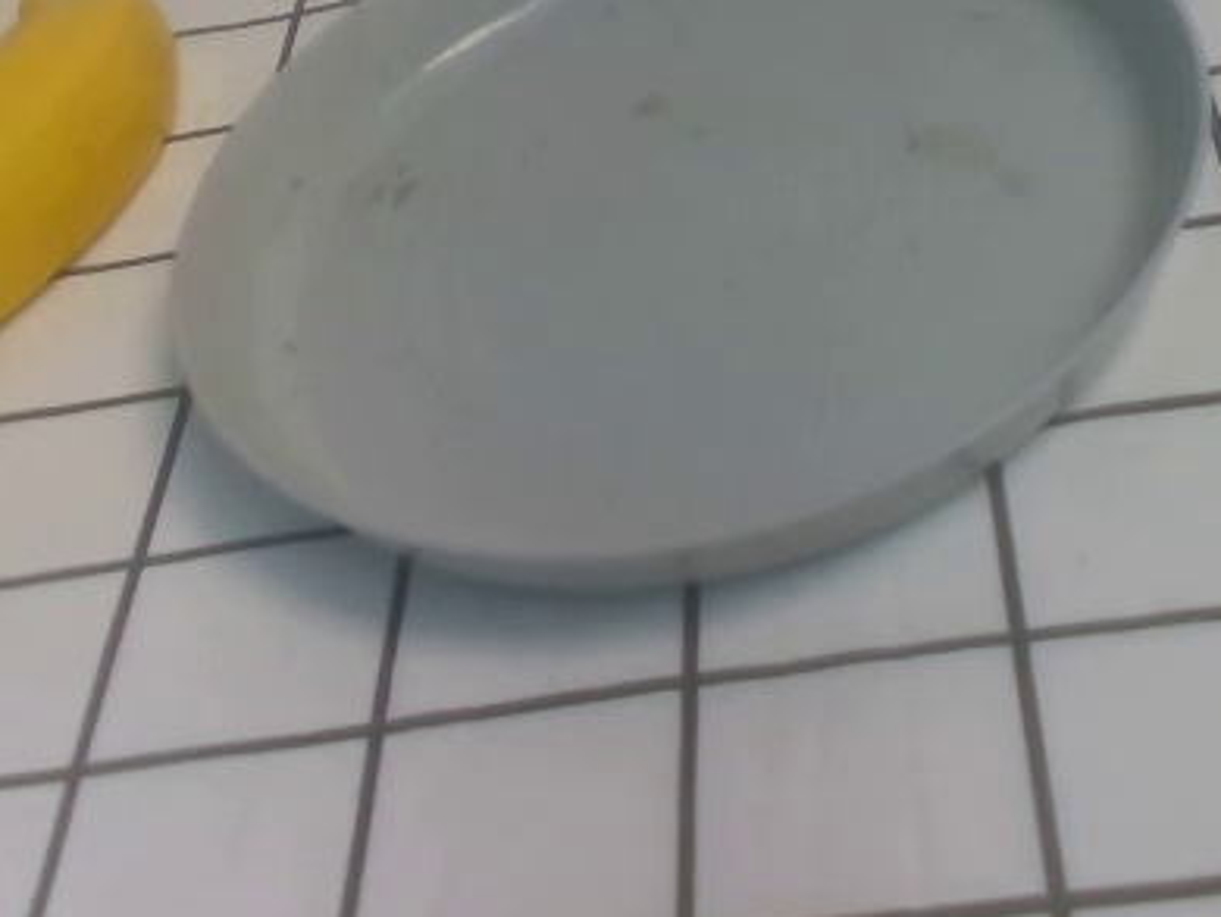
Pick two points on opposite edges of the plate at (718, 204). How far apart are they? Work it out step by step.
Actual span ~ 18.6 cm
Edge pixels: (189, 372), (1204, 73)
Span in pixels = sqrt((1204 - 189)**2 + (372 - 73)**2) = 1058 px
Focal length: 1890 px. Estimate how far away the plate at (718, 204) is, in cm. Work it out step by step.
Distance = focal length * actual span / span in pixels = 1890 * 18.6 / 1058 = 33.2 cm
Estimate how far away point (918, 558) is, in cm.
29.0
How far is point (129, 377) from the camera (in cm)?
36.5
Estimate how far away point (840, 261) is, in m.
0.340
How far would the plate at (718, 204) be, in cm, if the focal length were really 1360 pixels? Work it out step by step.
Distance = focal length * actual span / span in pixels = 1360 * 18.6 / 1058 = 23.9 cm
